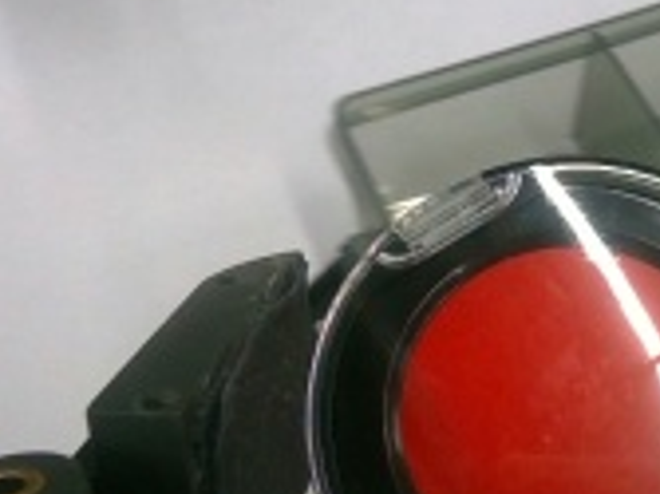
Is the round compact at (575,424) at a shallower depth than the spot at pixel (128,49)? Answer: yes
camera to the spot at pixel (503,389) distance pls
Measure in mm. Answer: Estimated at 82 millimetres.
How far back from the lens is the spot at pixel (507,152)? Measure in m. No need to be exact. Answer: Maybe 0.23 metres.
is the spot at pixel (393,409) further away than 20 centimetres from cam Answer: no
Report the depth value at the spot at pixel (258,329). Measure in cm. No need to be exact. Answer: Looks like 9 centimetres.
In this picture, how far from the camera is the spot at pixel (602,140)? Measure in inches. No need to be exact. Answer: Roughly 8 inches.
